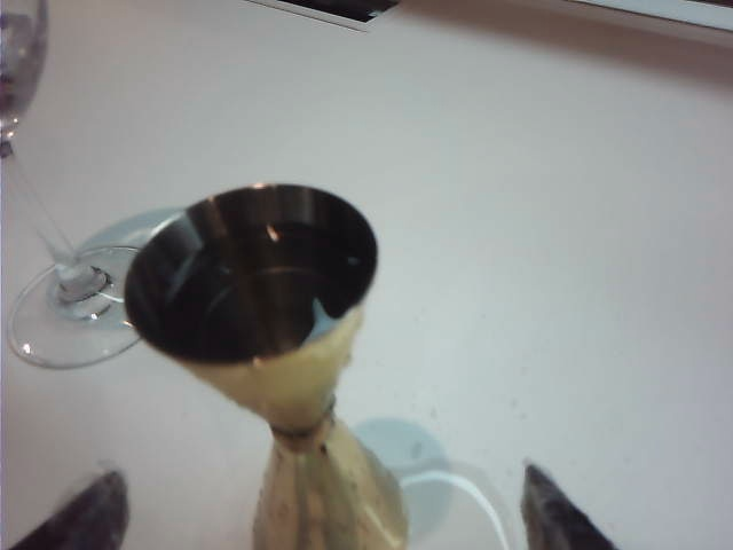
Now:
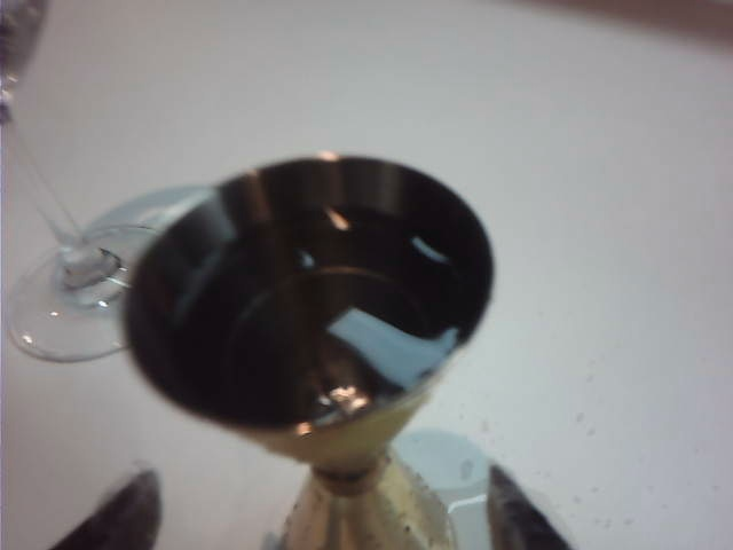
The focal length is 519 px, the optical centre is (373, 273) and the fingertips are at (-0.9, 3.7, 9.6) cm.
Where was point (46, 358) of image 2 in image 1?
[44, 365]
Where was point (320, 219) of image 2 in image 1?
[263, 233]
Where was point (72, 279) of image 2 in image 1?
[67, 294]
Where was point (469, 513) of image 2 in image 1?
[419, 489]
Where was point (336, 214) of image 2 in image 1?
[272, 230]
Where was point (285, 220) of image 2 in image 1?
[238, 234]
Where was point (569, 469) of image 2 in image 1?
[504, 447]
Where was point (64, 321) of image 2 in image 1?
[59, 332]
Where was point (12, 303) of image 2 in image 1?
[11, 317]
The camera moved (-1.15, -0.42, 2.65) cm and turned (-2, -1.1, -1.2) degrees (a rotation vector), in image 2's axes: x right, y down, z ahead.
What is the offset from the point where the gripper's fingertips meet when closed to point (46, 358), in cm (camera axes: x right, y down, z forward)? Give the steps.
Same point in image 1: (44, 365)
Lens distortion: small
Without the rotation = (44, 365) rotated by (2, 1.1, 1.2) degrees = (58, 339)
Shift in y = 339 - 358 = -19 px
Pixels from centre = 339 - 273 = 66 px
Depth = (focal length × move down - pixels from centre × move ahead) / shift = (519 × (-0.42) - 66 × 2.65) / (-19) = (-217.98 - 174.9) / (-19) = -392.88 / (-19) = 20.7 cm
Right of the camera = (x - centre x) × depth / focal length = (46 - 373) × 20.7 / 519 = -13.0 cm
Down from the camera = (y - centre y) × depth / focal length = (358 - 273) × 20.7 / 519 = 3.4 cm
Offset = (right, down, depth) - fingertips = (-13.0, 3.4, 20.7) - (-0.9, 3.7, 9.6) = (-12.1, -0.3, 11.1) cm
Would the fingertips close on that exact spot? no
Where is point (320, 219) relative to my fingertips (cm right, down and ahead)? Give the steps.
Same point in image 1: (263, 233)
Lens distortion: small
Without the rotation = (263, 233) rotated by (2, 1.1, 1.2) degrees = (274, 213)
Shift in x = 274 - 320 = -46 px
Pixels from centre = 274 - 373 = -99 px
Depth = (focal length × move right - pixels from centre × move ahead) / shift = (519 × (-1.15) - (-99) × 2.65) / (-46) = (-596.85 - (-262.35)) / (-46) = -334.5 / (-46) = 7.3 cm
Right of the camera = (x - centre x) × depth / focal length = (320 - 373) × 7.3 / 519 = -0.7 cm
Down from the camera = (y - centre y) × depth / focal length = (219 - 273) × 7.3 / 519 = -0.8 cm
Offset = (right, down, depth) - fingertips = (-0.7, -0.8, 7.3) - (-0.9, 3.7, 9.6) = (0.2, -4.5, -2.3) cm
Would the fingertips close on that exact spot? no
